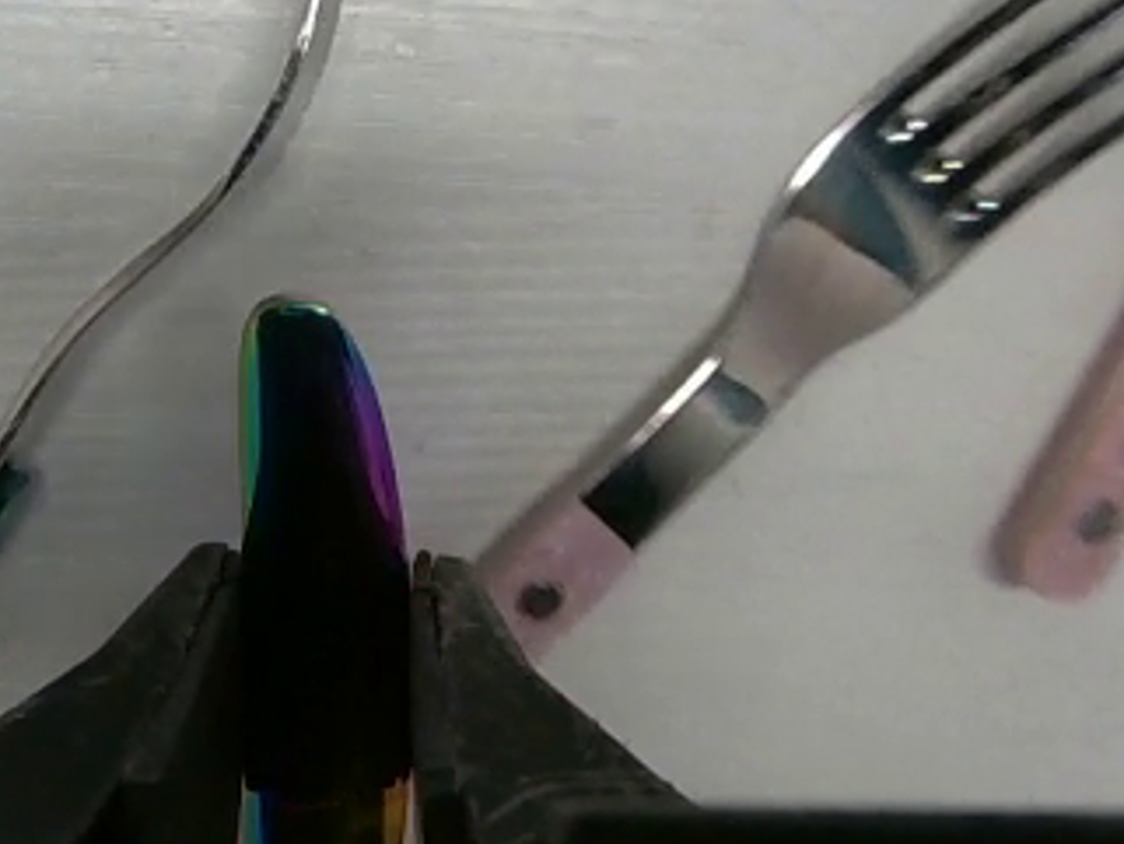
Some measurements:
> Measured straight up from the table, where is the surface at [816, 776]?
roughly 0 mm
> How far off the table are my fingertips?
roughly 25 mm
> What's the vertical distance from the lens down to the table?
roughly 164 mm
